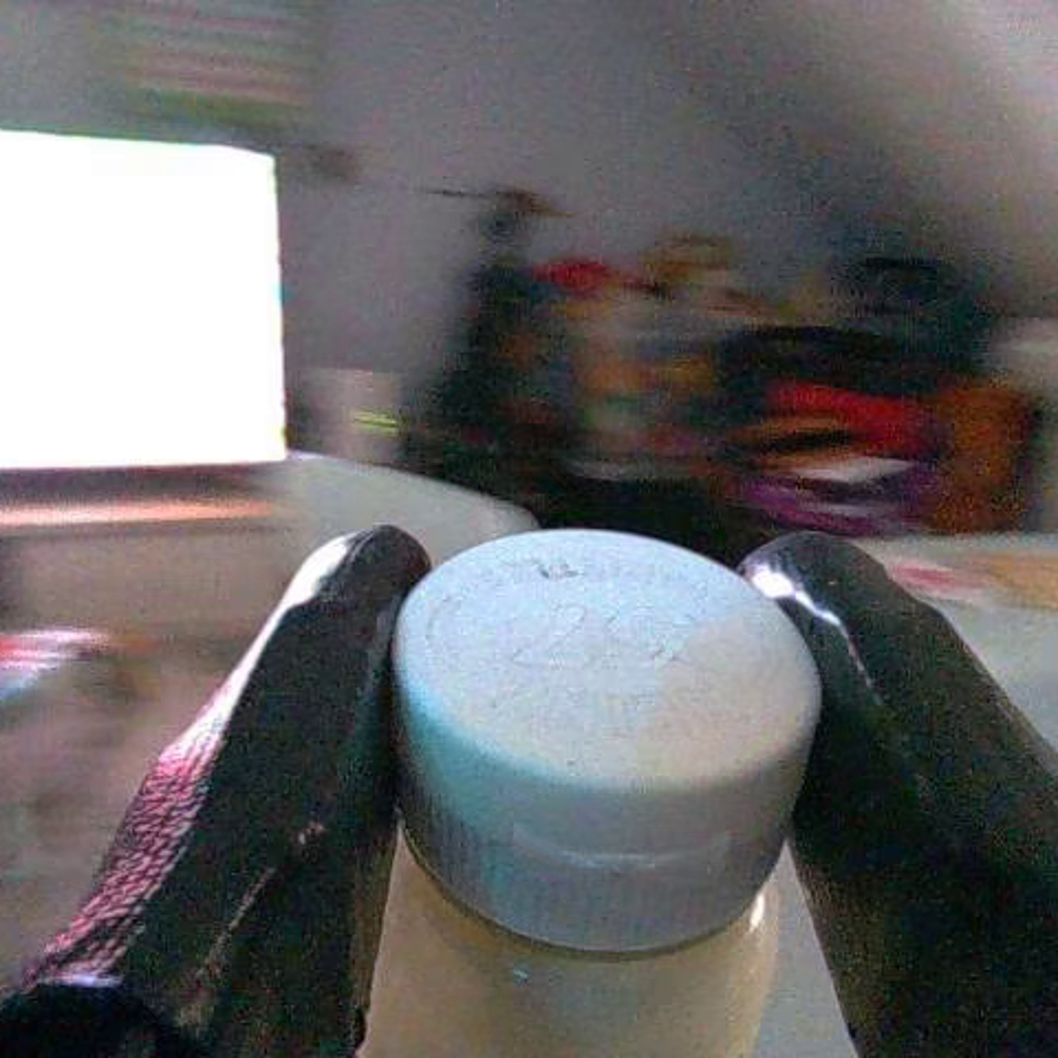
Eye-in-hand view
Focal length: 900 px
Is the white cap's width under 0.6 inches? Nope.
